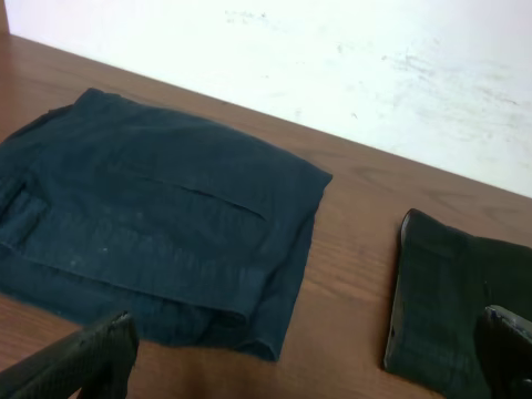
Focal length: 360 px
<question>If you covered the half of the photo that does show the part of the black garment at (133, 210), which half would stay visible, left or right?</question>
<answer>Right</answer>
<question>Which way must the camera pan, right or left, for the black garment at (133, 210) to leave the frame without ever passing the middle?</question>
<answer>Right</answer>
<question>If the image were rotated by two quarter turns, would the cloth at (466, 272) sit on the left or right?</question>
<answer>Left</answer>
